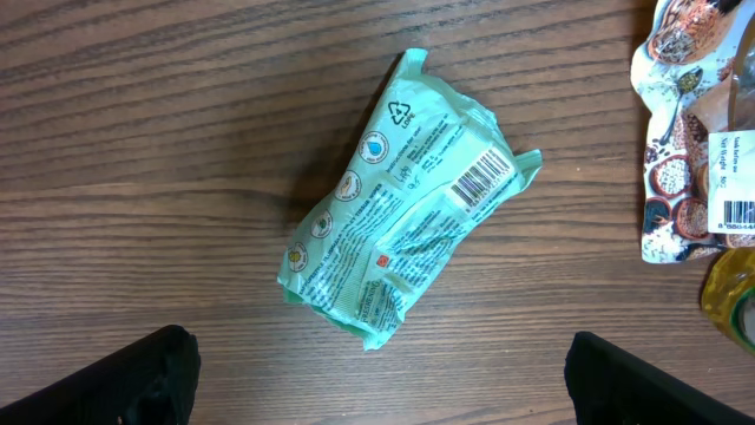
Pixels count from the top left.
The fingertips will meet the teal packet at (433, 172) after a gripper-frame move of 2.4 centimeters to the right, 1.6 centimeters up and 8.2 centimeters forward.
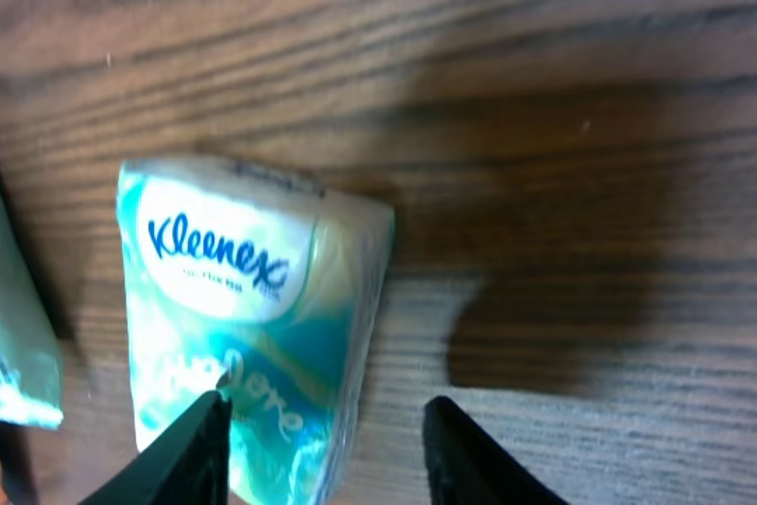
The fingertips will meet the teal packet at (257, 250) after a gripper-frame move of 1.4 centimeters to the left, 3.8 centimeters up and 0.1 centimeters forward.
